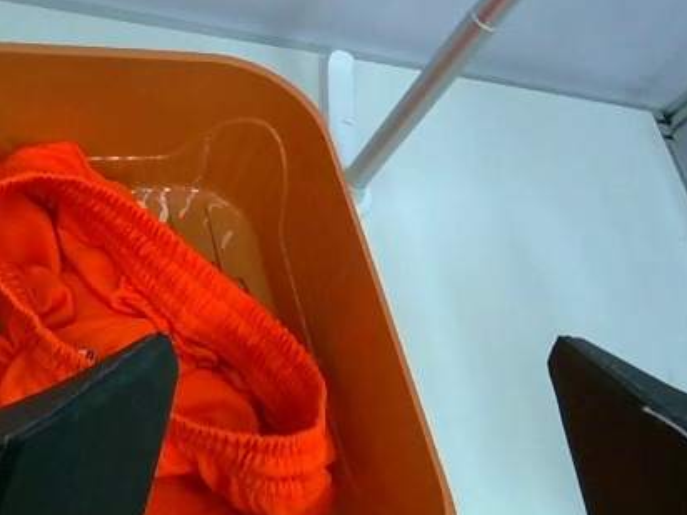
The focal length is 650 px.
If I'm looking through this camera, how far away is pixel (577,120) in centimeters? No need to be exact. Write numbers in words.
eighty-seven centimetres

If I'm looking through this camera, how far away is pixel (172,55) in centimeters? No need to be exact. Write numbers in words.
forty-four centimetres

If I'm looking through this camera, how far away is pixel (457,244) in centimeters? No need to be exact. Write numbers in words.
sixty-eight centimetres

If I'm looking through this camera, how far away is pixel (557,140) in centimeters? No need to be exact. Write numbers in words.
eighty-three centimetres

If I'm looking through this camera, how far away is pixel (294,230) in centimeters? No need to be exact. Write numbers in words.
fifty-one centimetres

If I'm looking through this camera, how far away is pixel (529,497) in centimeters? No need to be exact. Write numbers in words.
fifty-seven centimetres

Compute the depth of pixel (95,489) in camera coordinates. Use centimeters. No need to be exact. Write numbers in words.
eleven centimetres

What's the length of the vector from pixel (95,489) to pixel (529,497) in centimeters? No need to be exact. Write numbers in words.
fifty-four centimetres

